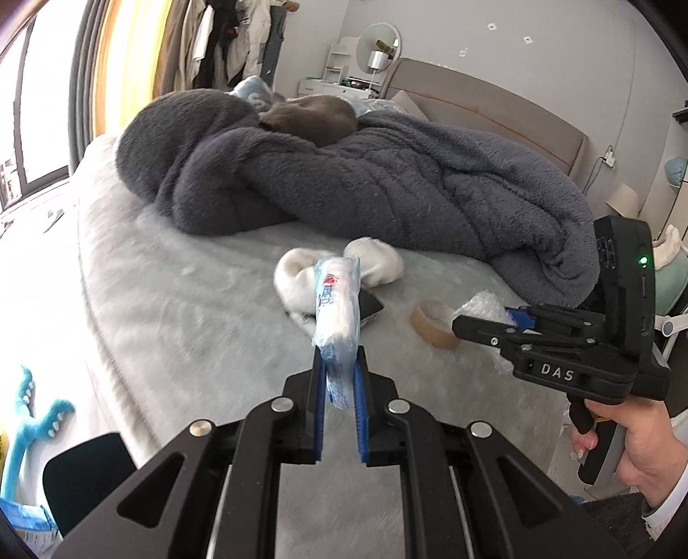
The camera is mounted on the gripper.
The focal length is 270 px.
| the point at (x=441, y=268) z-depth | 368 mm |
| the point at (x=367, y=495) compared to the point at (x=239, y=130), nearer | the point at (x=367, y=495) |
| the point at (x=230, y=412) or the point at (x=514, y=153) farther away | the point at (x=514, y=153) |
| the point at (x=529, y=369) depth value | 122 mm |
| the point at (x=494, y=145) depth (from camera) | 367 mm |
